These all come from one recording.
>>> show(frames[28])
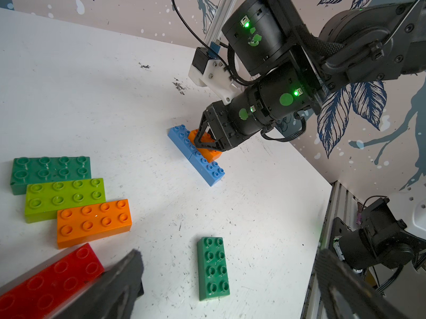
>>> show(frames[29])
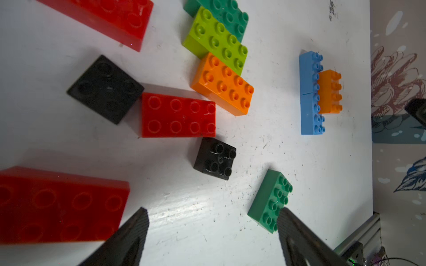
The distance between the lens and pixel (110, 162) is 113 millimetres.
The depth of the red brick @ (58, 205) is 83 millimetres.
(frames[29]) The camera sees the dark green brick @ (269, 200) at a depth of 181 millimetres.
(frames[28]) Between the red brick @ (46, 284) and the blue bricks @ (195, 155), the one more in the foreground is the red brick.
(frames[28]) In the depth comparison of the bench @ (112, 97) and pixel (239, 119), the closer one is pixel (239, 119).
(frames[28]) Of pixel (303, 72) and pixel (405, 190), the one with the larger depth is pixel (405, 190).
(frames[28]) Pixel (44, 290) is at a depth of 158 millimetres.
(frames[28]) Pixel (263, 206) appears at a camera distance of 361 millimetres.
